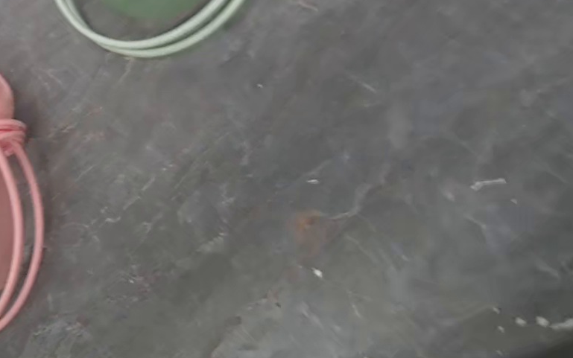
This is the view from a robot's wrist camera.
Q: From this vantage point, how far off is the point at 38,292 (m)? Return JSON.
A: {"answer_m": 0.340}
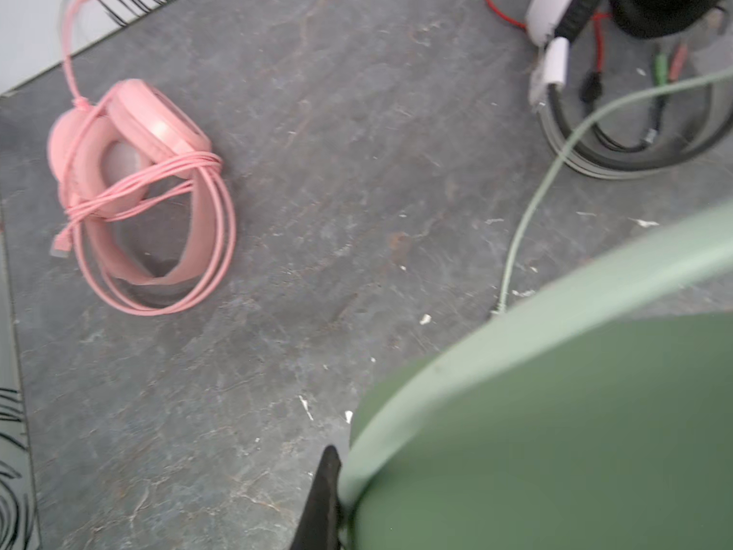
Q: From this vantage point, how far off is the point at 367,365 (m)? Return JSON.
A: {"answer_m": 0.324}
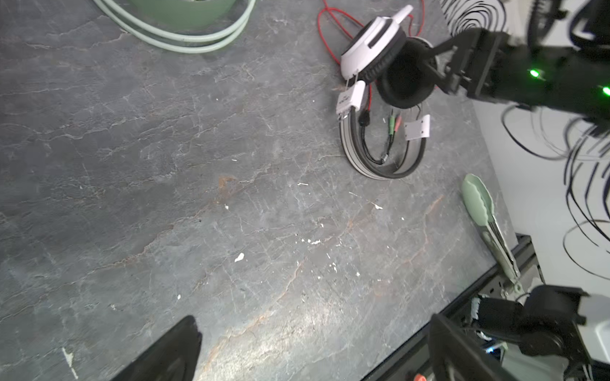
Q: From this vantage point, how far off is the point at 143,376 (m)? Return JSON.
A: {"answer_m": 0.066}
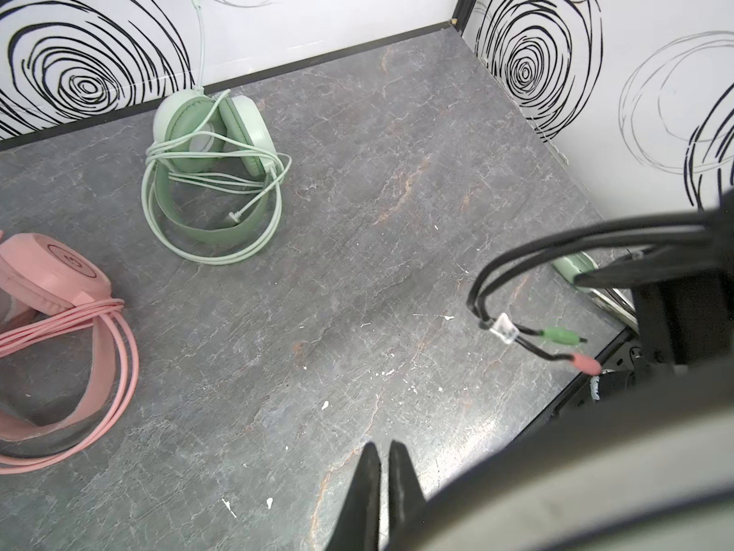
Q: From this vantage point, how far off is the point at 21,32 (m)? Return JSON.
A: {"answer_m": 0.423}
